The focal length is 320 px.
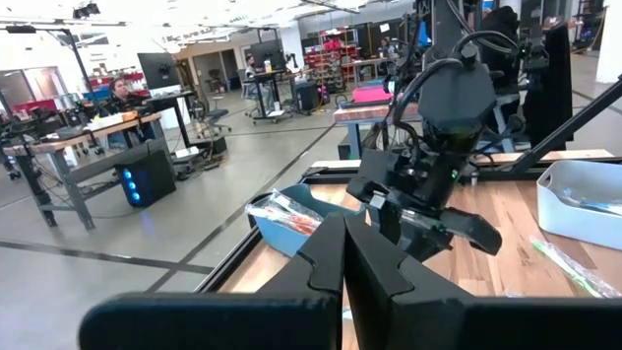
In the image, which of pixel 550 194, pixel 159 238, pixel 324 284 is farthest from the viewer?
pixel 159 238

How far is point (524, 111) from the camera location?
166.4 centimetres

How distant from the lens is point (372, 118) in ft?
5.89

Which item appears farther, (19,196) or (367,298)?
(19,196)

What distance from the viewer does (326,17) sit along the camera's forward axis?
533.2 cm

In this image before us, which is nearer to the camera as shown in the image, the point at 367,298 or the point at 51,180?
the point at 367,298

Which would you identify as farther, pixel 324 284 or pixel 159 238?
pixel 159 238

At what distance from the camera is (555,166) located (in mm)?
549

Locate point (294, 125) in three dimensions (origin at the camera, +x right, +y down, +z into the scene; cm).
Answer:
(-27.6, -83.6, 544.2)

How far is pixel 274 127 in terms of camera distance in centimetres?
552.9

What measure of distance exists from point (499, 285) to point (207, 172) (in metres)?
4.10

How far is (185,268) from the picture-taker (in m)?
2.15

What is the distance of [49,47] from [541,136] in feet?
17.93

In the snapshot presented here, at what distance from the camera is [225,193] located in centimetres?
335.7

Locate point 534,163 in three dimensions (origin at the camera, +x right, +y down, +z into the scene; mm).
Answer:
(487, -26, 683)

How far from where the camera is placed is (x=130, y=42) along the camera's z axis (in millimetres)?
4768

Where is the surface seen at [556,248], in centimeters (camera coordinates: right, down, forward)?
(36.4, 10.9, 46.2)

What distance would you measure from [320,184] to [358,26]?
496.9 centimetres

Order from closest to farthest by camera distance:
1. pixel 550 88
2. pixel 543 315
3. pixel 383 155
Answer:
pixel 543 315
pixel 383 155
pixel 550 88

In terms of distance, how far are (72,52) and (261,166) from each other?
3.09 m

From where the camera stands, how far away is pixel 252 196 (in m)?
3.15

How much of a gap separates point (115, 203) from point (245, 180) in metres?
1.49

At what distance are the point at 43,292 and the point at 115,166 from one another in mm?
1457
